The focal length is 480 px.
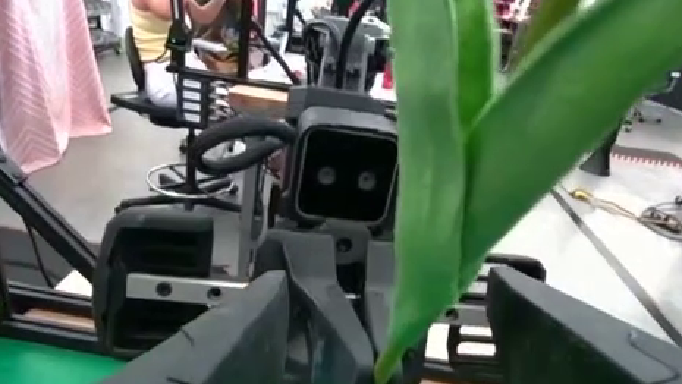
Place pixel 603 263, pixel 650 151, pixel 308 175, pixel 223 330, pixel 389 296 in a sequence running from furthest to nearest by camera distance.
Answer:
pixel 650 151
pixel 603 263
pixel 308 175
pixel 389 296
pixel 223 330

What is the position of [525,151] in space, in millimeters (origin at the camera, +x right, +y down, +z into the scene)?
(32, -7, 84)

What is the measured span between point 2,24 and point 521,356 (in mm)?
3254

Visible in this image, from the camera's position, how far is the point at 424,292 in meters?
0.10

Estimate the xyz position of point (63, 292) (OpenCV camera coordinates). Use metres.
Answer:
(-0.347, 0.126, 0.581)

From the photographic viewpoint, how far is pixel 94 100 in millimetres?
3402

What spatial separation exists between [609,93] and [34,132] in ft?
11.06

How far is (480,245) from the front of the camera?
0.10 m

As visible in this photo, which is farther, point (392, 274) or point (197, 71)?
point (197, 71)

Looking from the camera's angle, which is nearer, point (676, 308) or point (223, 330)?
point (223, 330)

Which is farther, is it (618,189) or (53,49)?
(618,189)

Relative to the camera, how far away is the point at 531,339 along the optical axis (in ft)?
0.27

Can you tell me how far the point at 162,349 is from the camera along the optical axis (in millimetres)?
67

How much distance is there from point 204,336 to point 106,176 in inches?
123.64

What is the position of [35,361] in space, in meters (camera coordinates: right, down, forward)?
(-0.335, 0.186, 0.505)

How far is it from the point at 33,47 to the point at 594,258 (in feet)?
11.26

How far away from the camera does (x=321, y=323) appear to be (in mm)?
158

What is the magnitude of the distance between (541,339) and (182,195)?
256.5 cm

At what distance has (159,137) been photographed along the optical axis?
3616 mm

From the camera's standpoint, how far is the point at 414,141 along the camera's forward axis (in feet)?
0.32

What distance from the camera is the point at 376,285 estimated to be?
17.5 centimetres

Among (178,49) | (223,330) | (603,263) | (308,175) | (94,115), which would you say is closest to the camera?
(223,330)

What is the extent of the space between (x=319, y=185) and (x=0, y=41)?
3144 mm
